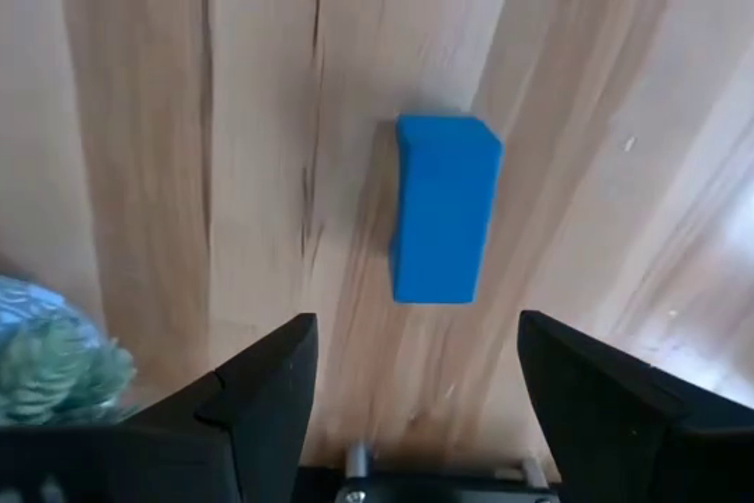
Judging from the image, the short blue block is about 67 millimetres long.
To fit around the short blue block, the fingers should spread 31 millimetres.
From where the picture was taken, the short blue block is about 147 millimetres away.
